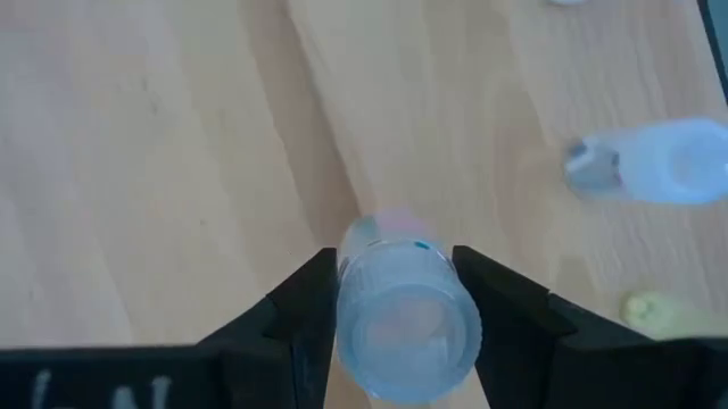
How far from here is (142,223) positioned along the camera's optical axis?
9.83 inches

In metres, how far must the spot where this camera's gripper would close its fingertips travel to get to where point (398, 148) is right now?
0.10

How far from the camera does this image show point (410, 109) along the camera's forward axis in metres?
0.19

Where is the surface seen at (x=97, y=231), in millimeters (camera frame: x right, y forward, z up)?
(-181, 252, -20)

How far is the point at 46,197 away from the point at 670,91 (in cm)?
38.5

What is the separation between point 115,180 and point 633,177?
0.29m

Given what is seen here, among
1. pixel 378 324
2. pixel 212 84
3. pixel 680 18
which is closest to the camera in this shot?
pixel 378 324

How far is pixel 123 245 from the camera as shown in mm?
251

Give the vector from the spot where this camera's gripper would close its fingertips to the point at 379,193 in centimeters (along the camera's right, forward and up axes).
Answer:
(0.0, 8.8, 2.3)

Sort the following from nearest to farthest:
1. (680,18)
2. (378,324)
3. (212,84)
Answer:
(378,324)
(680,18)
(212,84)

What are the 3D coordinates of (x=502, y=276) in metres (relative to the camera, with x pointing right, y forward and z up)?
(0.033, 0.084, -0.017)

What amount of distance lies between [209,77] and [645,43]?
0.25m

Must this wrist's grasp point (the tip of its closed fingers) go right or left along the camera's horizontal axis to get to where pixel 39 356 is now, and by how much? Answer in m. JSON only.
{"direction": "left", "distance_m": 0.040}

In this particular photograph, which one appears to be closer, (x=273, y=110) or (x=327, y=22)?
(x=327, y=22)

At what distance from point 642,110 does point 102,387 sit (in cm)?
23.6

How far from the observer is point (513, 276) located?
8.3 centimetres

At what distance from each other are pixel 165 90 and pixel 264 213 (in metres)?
0.10

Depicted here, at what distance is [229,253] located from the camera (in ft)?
0.81

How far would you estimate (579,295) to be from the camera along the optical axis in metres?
0.19

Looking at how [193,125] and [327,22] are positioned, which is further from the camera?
[193,125]

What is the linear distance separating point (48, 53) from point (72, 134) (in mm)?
56

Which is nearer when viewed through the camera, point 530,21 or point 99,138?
point 530,21

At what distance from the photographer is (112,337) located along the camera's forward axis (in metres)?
0.26

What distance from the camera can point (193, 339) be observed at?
25.4 centimetres

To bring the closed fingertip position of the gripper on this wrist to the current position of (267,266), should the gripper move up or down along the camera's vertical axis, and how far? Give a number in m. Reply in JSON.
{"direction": "down", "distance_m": 0.025}

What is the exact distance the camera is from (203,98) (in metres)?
0.24

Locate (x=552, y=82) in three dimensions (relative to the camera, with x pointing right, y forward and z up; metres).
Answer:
(0.099, 0.188, 0.062)
